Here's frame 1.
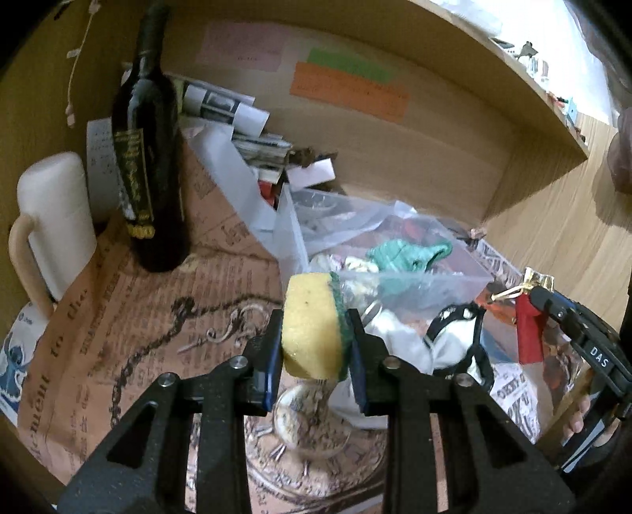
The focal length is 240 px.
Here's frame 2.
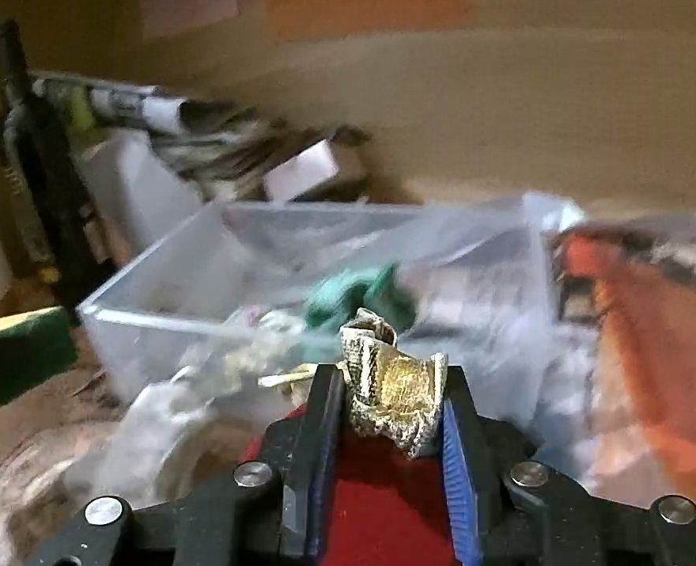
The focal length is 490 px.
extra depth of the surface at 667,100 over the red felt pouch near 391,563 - 21.7 centimeters
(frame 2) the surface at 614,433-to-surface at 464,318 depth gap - 11.5 centimeters
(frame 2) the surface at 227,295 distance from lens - 39.4 centimeters
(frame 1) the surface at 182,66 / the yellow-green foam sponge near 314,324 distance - 45.1 centimeters
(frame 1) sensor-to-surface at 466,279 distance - 22.9 centimeters
